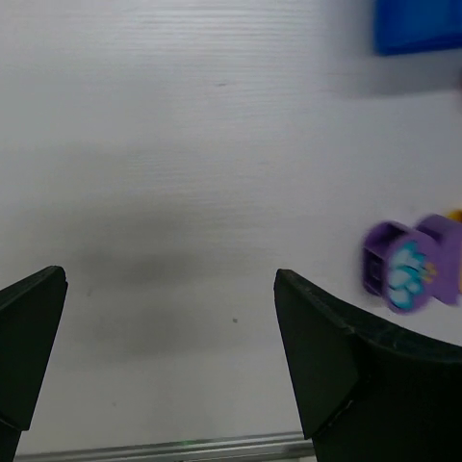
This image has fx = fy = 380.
Q1. Does the purple brick @ (406,265) fall inside the left half of the frame?
A1. No.

Q2. Which half, bottom or top, does the purple brick @ (406,265) occupy after the frame is given a three-quarter turn clockwise?
A2. Top.

